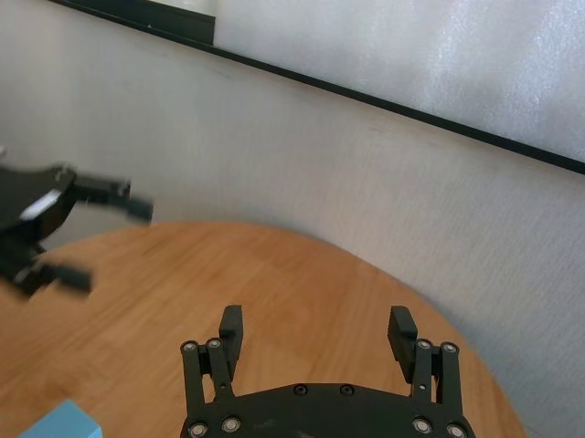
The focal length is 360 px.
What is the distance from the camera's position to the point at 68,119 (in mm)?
1025

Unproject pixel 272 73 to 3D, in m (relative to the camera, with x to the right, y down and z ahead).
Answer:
(-0.032, -0.243, 0.590)

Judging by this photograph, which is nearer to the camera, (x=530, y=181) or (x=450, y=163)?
(x=530, y=181)

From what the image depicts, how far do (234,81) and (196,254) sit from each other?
32.5 centimetres

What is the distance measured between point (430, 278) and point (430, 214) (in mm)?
99

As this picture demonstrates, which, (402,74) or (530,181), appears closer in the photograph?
(530,181)

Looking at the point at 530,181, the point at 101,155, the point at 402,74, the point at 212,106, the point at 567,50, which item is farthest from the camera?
the point at 101,155

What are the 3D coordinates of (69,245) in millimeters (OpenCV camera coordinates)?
(-296, 32, 476)

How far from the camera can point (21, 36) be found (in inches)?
40.02

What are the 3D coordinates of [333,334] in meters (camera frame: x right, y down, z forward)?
(0.049, 0.136, 0.433)

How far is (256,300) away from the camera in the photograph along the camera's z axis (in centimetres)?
45.8

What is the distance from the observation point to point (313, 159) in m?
0.59

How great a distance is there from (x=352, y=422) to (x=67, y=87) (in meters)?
1.16

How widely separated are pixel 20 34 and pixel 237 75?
82.0 centimetres

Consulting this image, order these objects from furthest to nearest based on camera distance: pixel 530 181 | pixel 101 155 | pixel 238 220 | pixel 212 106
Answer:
pixel 101 155
pixel 238 220
pixel 212 106
pixel 530 181

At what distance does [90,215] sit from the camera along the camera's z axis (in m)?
1.15

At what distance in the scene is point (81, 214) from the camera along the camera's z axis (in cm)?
118.9

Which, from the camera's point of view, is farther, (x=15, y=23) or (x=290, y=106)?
(x=15, y=23)

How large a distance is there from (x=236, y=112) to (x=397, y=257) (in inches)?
15.10

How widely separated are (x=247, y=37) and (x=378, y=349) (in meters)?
0.50

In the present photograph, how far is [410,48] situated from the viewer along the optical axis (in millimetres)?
441

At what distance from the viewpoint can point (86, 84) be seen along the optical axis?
920 mm

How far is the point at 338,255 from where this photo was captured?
1.926 feet
